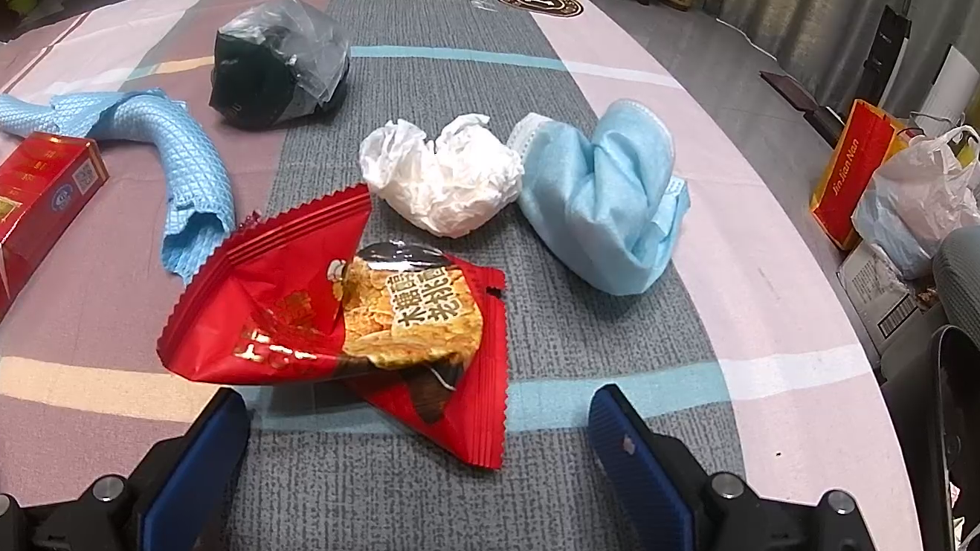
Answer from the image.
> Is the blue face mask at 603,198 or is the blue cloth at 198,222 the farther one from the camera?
the blue cloth
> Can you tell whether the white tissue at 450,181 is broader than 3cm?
yep
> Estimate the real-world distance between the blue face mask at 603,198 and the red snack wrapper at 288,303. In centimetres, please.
8.3cm
